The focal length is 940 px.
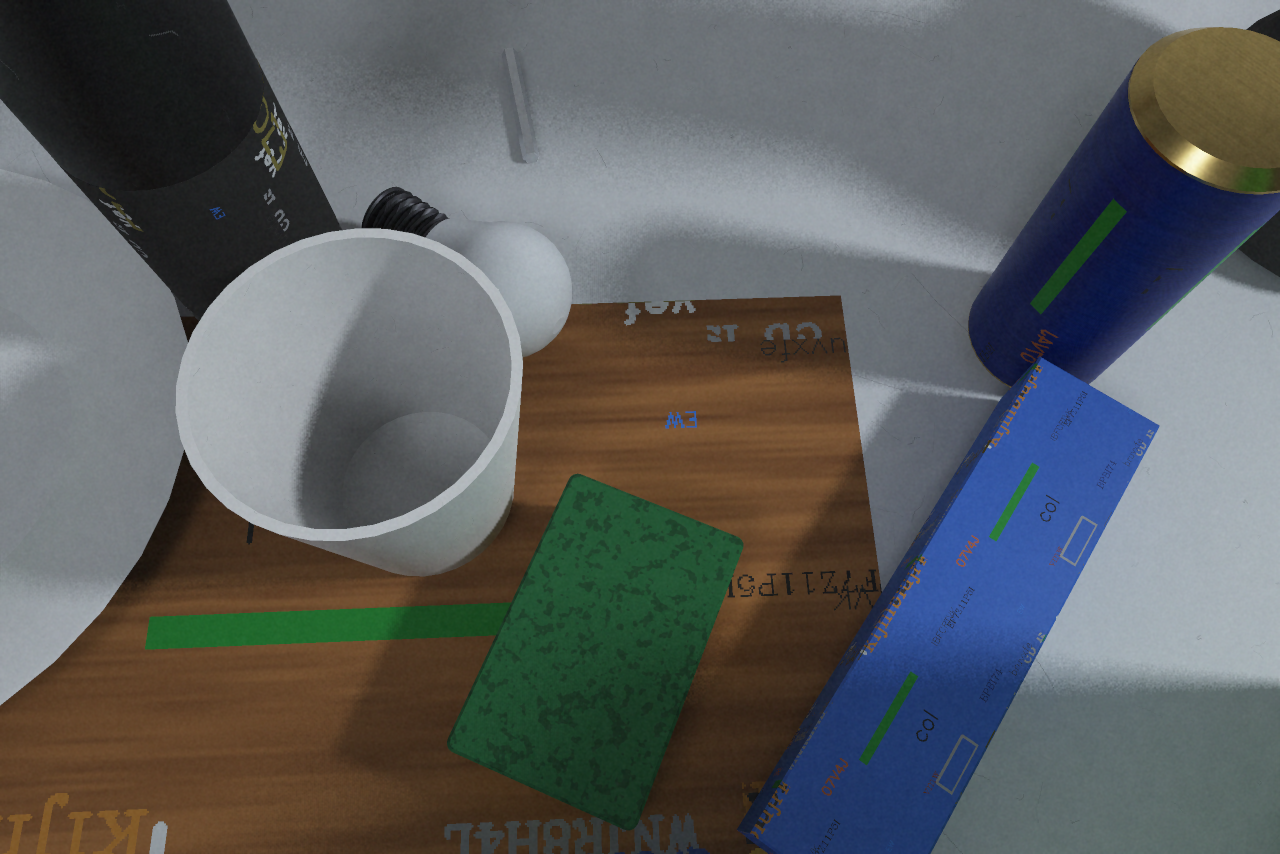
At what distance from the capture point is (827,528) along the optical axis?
1.094 feet

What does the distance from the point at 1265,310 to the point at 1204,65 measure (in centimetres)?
16.8

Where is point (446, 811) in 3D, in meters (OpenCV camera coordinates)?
(-0.061, 0.122, 0.298)

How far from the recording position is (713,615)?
0.283 metres

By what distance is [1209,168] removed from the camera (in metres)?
0.232

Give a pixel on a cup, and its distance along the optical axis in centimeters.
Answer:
(359, 399), 32.3 centimeters

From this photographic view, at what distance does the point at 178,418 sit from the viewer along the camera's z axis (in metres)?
0.242

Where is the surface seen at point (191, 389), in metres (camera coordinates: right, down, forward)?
(-0.118, -0.010, 0.247)

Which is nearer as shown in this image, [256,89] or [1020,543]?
[256,89]

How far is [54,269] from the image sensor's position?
0.357 m

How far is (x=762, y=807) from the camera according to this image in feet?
0.888

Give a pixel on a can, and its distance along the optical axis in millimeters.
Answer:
(1140, 207), 251 millimeters

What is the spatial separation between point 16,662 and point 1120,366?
39.7cm

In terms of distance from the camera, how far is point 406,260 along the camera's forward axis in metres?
0.270

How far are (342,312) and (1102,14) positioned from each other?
362mm

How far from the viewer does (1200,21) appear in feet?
1.389

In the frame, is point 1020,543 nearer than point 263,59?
Yes

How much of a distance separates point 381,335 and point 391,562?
74mm
